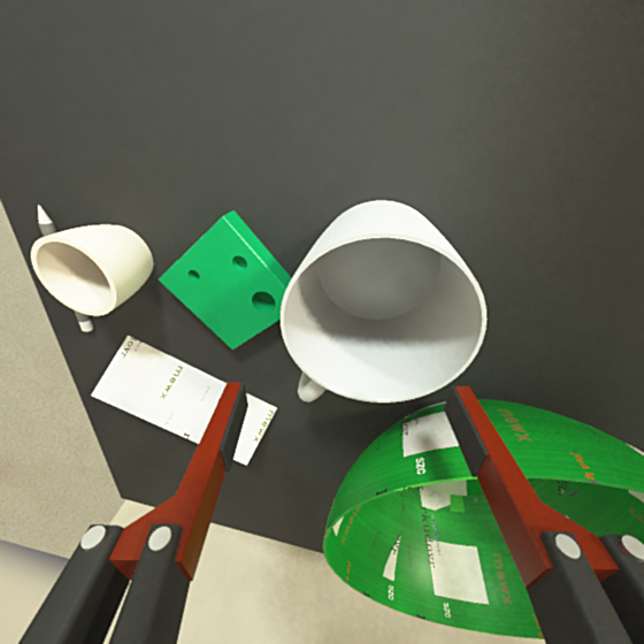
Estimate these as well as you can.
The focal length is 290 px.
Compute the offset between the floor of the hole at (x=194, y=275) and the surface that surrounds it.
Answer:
Roughly 0.5 cm.
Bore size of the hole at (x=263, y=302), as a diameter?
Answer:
Roughly 1.7 cm.
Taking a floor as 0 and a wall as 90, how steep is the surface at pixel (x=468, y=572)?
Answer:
Roughly 66°.
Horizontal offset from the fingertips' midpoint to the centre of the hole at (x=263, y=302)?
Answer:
Roughly 6.6 cm.
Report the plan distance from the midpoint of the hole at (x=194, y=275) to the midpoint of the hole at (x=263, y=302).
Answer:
Roughly 5.1 cm.
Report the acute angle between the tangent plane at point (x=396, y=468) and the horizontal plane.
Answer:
Roughly 82°.
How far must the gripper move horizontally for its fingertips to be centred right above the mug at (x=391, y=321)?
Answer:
Roughly 1.7 cm.
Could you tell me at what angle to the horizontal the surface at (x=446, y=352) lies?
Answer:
Roughly 89°.
